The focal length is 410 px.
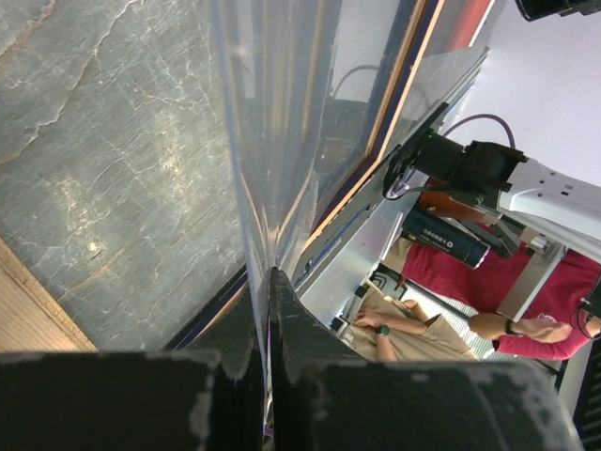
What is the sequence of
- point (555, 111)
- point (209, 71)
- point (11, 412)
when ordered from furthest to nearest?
1. point (555, 111)
2. point (209, 71)
3. point (11, 412)

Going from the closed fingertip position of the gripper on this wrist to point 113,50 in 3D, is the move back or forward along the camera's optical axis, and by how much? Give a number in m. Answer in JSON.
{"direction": "back", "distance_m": 0.021}

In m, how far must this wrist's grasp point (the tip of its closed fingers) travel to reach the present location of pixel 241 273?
0.185

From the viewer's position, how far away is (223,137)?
20.5 cm

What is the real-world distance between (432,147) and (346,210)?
8.55 inches

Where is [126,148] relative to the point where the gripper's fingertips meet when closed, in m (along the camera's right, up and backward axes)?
(-0.056, 0.049, -0.005)

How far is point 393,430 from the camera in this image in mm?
31

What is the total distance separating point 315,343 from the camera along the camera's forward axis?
82 mm

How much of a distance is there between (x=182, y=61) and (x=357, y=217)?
0.432 metres

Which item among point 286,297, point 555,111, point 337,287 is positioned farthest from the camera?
point 555,111

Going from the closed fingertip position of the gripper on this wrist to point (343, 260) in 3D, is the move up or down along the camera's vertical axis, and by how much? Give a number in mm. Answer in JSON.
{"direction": "down", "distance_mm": 37}

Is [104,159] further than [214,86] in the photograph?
No

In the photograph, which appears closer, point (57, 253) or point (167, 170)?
point (57, 253)

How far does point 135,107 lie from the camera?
0.484 feet

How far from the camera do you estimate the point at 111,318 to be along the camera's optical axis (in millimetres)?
205

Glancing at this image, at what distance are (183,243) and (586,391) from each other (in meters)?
4.907

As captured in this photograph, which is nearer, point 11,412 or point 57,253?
point 11,412

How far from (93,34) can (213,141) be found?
85mm

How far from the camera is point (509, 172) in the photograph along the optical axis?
1.894 feet

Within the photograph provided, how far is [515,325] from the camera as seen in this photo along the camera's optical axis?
3.985ft

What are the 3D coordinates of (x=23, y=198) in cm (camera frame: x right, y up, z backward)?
(-9.1, 0.9, -12.7)

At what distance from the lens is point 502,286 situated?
1420mm

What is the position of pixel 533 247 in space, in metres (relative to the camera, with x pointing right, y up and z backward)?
(0.668, -0.064, -1.208)

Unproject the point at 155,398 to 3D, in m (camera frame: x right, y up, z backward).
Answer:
(-0.011, -0.014, -0.031)

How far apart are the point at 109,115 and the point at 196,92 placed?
0.043 metres

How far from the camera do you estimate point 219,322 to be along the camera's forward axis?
0.304ft

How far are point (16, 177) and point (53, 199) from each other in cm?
1.7
